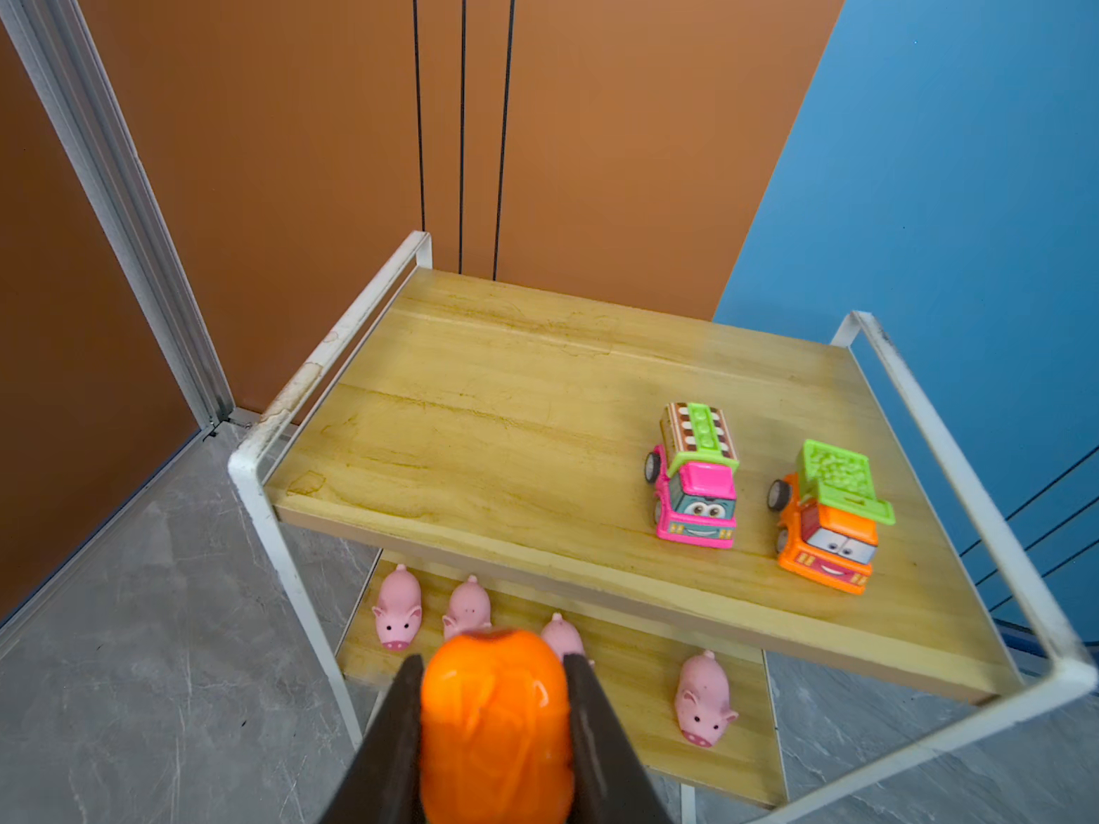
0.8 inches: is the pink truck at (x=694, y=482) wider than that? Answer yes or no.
yes
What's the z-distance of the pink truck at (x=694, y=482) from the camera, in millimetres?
180 millimetres
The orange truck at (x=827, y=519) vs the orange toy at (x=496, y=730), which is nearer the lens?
the orange toy
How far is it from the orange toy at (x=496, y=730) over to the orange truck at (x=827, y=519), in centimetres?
16.2 centimetres
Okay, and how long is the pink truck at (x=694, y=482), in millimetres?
55 millimetres
